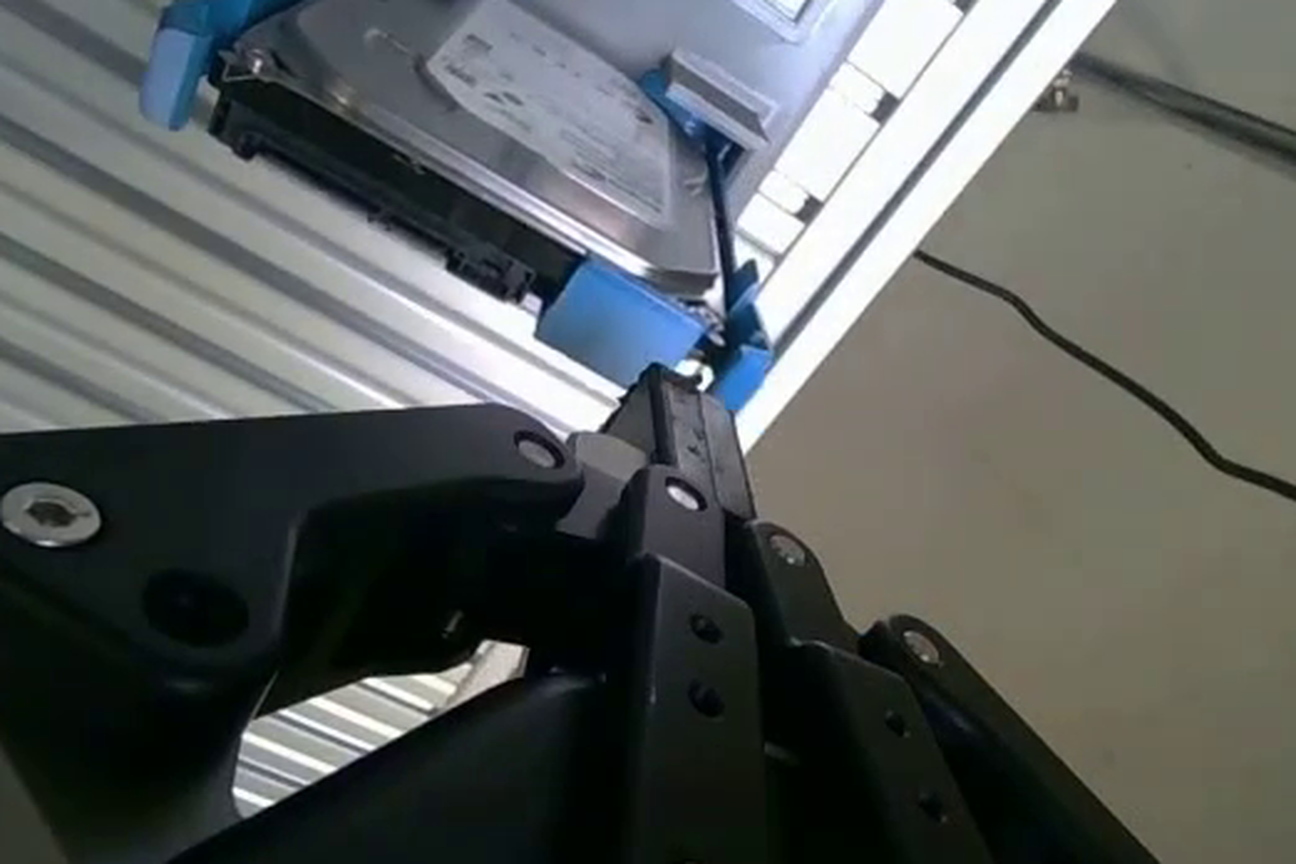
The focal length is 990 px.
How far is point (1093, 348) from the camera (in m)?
1.238
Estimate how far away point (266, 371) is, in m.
0.366
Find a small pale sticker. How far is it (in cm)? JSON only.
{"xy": [505, 65], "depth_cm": 22.5}
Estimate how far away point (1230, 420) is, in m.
1.294
